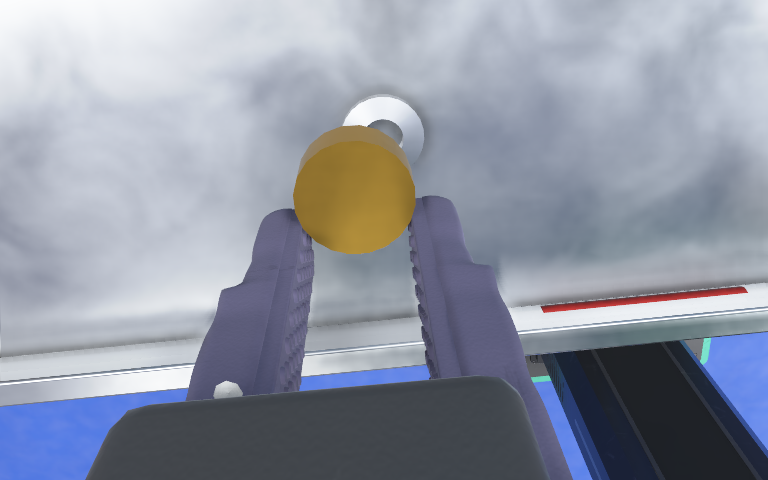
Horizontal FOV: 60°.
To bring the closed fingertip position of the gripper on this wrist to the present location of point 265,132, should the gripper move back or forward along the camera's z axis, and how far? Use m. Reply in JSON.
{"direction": "forward", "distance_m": 0.120}

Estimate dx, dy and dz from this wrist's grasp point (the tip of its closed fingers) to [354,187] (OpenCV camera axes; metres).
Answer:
(-0.001, -0.010, -0.018)

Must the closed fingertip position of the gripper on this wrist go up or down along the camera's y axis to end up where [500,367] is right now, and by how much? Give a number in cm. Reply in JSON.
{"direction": "down", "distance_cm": 2.1}

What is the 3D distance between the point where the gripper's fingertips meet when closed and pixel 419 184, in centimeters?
13.8

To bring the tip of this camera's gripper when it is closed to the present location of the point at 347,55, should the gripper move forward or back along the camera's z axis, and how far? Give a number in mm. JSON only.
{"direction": "forward", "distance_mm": 107}

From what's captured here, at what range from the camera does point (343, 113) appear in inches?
11.28

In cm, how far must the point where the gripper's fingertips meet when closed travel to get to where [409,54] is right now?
13.3

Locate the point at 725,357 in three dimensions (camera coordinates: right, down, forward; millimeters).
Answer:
(735, 253, 1429)

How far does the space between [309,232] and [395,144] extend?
0.094ft

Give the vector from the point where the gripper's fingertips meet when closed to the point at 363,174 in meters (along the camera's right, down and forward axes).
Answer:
(0.001, -0.013, -0.020)

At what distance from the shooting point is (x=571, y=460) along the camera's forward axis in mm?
1544

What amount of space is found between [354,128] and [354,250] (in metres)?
0.029

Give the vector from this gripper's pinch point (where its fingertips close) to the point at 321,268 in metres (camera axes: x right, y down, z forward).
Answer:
(-0.024, 0.016, 0.151)

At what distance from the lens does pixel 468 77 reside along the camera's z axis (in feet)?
0.924

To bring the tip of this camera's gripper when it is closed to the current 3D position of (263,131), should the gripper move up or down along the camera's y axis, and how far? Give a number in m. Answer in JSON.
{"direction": "up", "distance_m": 0.045}

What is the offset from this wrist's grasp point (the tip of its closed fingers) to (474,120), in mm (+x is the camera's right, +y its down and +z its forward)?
(46, -50, 121)

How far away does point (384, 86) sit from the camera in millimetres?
282

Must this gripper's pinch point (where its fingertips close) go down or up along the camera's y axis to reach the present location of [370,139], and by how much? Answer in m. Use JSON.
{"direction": "up", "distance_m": 0.021}

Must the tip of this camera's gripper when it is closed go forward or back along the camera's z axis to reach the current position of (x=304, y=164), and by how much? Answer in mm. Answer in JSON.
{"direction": "back", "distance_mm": 21}

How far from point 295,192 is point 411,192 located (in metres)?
0.026
